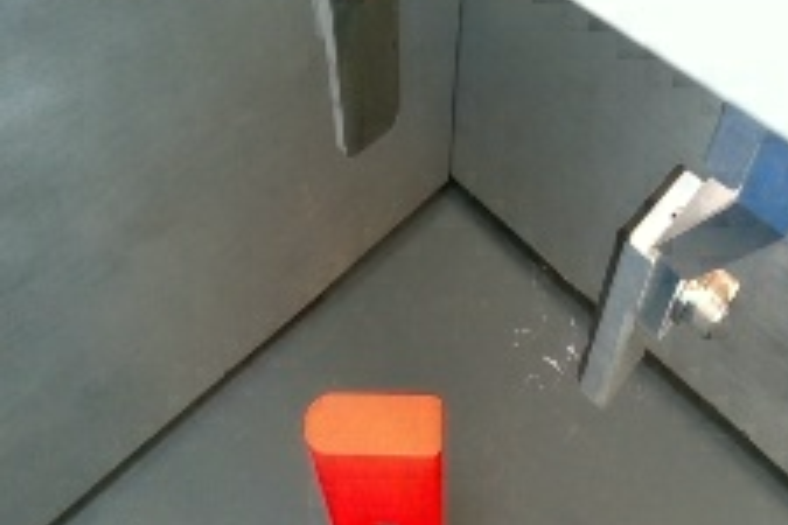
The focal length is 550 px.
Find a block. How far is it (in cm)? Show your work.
Pixel: (379, 460)
Endpoints: (320, 484), (443, 484)
Span in the image = 443 − 320 = 123 px
True span ≈ 4.9 cm
Depth = focal length × true span ÷ span in the image = 550 × 4.9 ÷ 123 = 21.9 cm
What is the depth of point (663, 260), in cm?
10.8
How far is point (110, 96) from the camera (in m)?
0.295
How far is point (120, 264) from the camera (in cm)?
30.0
